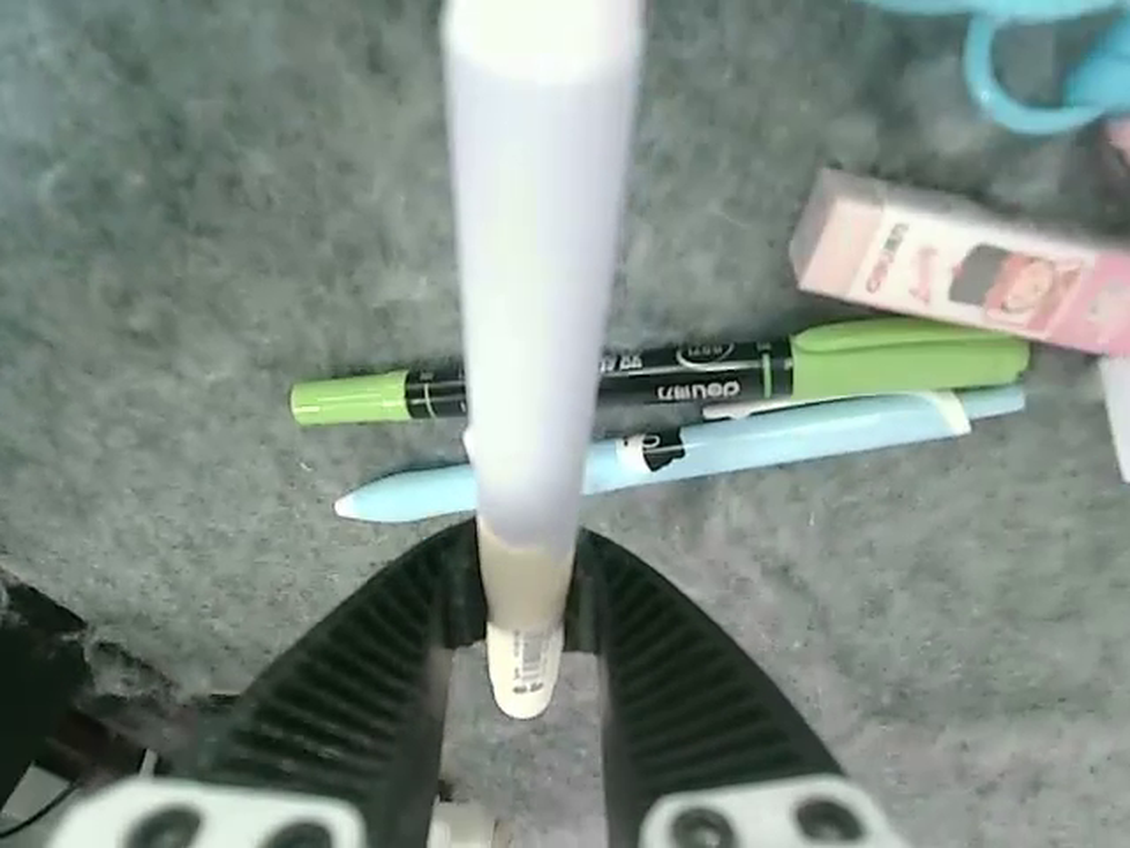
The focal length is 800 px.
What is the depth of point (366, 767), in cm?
8.3
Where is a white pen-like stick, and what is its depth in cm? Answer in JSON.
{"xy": [542, 71], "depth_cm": 5.6}
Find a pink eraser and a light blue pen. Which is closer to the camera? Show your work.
Pink eraser: pixel (911, 251), depth ≈ 13.3 cm
Light blue pen: pixel (850, 424), depth ≈ 16.4 cm
Comparison: 13.3 < 16.4
Closer to the camera: pink eraser
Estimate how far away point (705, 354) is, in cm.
16.0
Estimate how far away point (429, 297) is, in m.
0.159
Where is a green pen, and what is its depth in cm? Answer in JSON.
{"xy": [873, 354], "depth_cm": 15.3}
